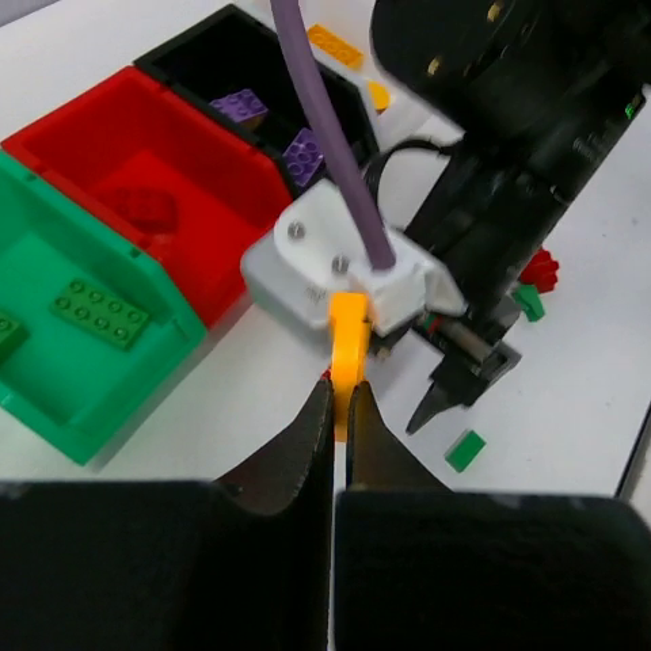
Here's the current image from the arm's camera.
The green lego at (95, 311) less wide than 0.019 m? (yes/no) no
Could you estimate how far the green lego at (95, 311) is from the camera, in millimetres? The camera is 388 mm from the green lego at (95, 311).
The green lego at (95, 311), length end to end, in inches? Somewhere around 2.6 in.
